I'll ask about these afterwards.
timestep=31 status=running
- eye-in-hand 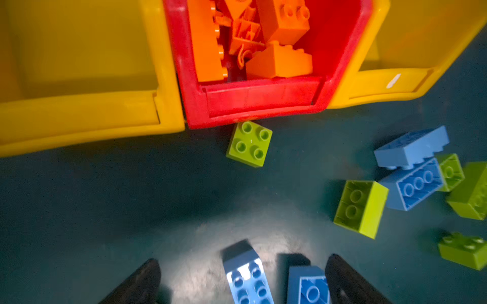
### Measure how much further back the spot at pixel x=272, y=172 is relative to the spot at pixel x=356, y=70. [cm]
5.0

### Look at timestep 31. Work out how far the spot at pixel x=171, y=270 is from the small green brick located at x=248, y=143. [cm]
12.3

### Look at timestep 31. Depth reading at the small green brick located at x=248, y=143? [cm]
14.7

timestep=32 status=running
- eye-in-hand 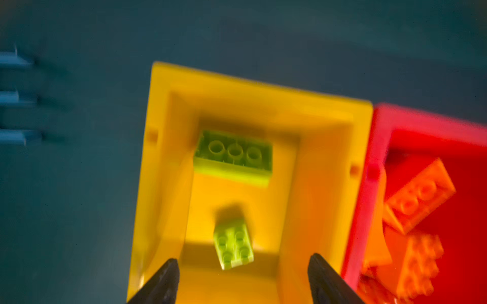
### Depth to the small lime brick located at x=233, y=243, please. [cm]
15.6

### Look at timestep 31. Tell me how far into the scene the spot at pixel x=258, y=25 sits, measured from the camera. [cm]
13.6

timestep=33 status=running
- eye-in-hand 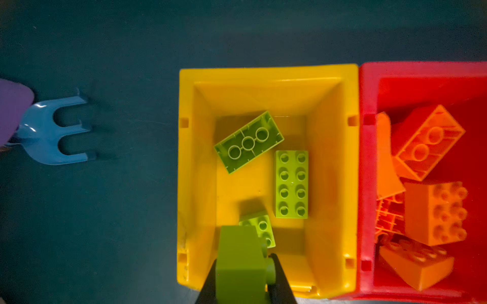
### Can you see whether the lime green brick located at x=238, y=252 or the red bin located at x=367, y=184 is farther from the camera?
red bin

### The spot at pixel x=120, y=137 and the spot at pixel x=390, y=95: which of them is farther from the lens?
spot at pixel x=120, y=137

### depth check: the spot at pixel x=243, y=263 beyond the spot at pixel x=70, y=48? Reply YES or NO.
NO

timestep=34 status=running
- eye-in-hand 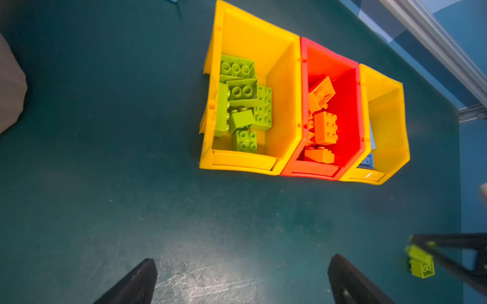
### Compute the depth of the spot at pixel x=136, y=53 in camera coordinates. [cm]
23.3

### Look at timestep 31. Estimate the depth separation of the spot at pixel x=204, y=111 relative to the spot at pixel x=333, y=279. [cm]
2.6

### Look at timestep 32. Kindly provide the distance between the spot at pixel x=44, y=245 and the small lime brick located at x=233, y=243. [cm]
19.6

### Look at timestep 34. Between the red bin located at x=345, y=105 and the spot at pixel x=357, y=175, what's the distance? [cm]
11.9

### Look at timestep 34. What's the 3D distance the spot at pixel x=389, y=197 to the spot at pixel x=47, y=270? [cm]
58.9

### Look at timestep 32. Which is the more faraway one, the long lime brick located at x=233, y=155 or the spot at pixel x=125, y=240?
spot at pixel x=125, y=240

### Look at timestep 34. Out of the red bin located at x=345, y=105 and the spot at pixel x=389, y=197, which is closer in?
red bin located at x=345, y=105

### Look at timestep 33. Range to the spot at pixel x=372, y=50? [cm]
19.2

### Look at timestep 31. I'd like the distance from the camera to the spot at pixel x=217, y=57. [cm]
12.0

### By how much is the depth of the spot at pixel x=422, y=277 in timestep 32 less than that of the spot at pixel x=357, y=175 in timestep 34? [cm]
16.9

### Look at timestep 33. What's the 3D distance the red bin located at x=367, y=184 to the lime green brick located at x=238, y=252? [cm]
9.7

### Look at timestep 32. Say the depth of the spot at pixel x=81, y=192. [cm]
17.0

